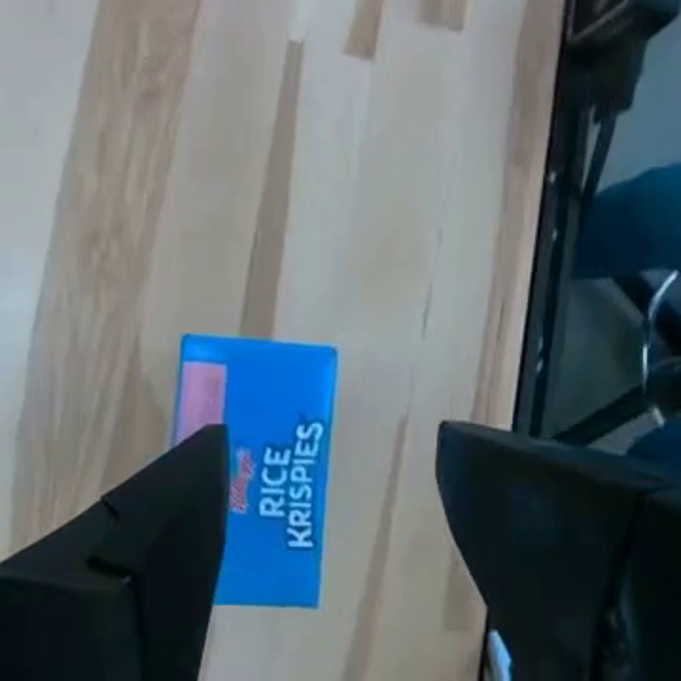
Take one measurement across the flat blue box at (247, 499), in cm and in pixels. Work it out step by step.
True size ≈ 6.8 cm
Edge pixels: (239, 604), (261, 340)
Size in the image = √((261 − 239)² + (604 − 340)²) = 265 px
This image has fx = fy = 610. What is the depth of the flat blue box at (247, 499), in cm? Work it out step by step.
Depth = focal length × true size / size in the image = 610 × 6.8 / 265 = 15.7 cm
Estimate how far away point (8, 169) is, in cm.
26.7
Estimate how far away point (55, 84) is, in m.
0.271
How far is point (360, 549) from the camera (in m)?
0.290
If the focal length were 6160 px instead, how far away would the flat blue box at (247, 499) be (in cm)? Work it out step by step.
Depth = focal length × true size / size in the image = 6160 × 6.8 / 265 = 158.1 cm
